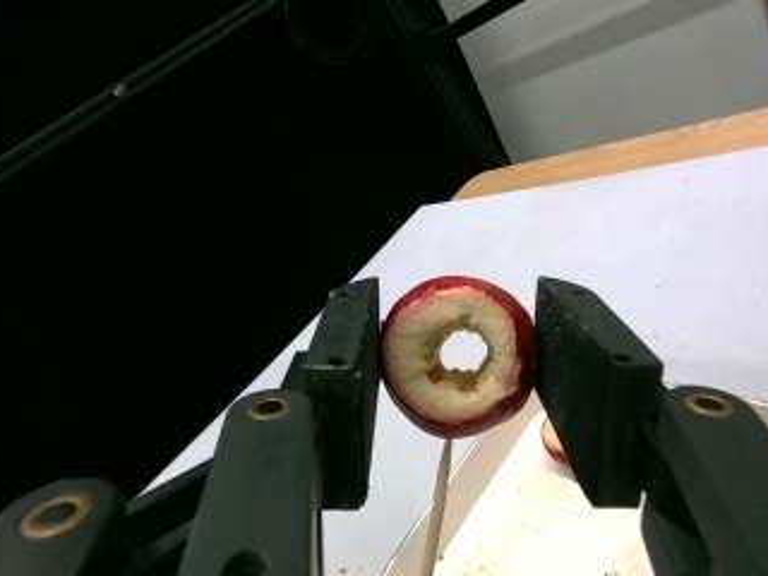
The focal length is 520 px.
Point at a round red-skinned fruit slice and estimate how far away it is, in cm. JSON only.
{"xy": [454, 402], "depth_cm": 8.0}
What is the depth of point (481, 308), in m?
0.081
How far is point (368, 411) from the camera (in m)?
0.075
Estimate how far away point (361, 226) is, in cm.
132.2
